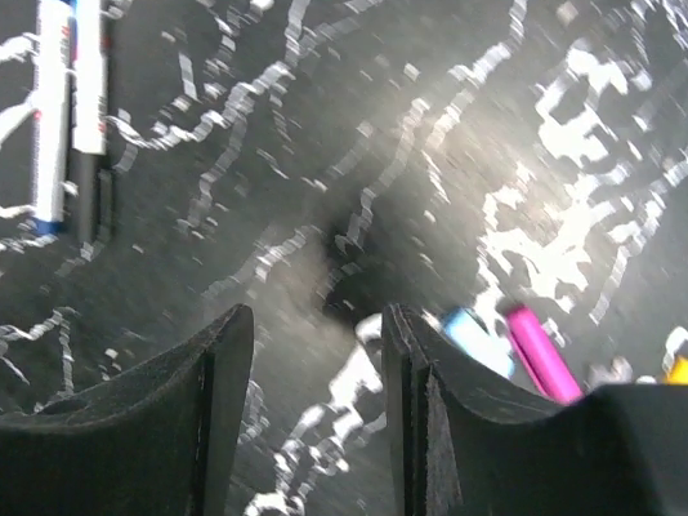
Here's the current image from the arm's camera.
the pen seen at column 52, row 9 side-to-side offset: 112 mm to the left
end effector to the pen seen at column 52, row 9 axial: 133 mm
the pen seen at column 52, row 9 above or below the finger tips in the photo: above
